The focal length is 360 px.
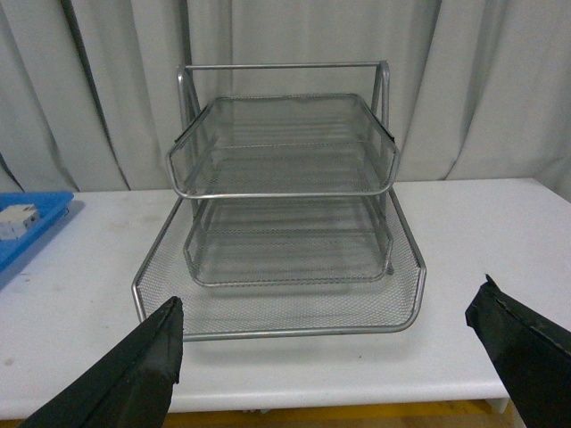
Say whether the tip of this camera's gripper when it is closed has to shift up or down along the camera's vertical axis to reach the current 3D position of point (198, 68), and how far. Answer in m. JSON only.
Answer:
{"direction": "up", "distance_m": 0.276}

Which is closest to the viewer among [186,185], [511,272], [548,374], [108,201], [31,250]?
[548,374]

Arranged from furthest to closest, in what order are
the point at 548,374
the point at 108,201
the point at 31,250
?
the point at 108,201
the point at 31,250
the point at 548,374

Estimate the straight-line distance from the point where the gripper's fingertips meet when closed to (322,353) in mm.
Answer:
333

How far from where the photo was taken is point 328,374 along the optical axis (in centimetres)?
38.1

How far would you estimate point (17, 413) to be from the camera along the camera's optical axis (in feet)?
1.20

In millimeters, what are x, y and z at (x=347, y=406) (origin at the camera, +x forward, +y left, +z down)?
(372, -65, 198)

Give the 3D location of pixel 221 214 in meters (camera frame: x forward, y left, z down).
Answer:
(0.674, 0.121, -0.008)

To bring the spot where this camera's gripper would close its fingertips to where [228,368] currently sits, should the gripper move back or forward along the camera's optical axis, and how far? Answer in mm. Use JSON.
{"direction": "forward", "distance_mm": 290}

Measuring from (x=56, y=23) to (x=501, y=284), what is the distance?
0.80 meters

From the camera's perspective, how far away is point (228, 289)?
1.627 feet

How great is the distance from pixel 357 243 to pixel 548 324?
0.51 m

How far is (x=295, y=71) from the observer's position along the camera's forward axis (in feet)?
2.11

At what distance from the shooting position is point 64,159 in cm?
71.6

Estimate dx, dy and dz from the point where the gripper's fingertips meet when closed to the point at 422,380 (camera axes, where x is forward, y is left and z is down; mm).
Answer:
(272, -136, 148)

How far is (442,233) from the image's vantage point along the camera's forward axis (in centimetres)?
61.1

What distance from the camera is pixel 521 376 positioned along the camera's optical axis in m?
0.08

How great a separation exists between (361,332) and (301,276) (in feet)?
0.69

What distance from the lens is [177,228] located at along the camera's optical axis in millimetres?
460

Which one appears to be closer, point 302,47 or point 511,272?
point 511,272

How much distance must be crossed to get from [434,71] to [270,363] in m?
0.57

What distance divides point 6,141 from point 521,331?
87.4cm

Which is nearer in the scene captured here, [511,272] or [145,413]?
[145,413]

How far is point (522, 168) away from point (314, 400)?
679 mm

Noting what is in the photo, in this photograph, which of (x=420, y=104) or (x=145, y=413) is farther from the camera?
(x=420, y=104)

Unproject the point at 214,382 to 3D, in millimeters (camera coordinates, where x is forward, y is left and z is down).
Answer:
(377, 76, 175)

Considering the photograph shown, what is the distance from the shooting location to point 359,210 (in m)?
0.67
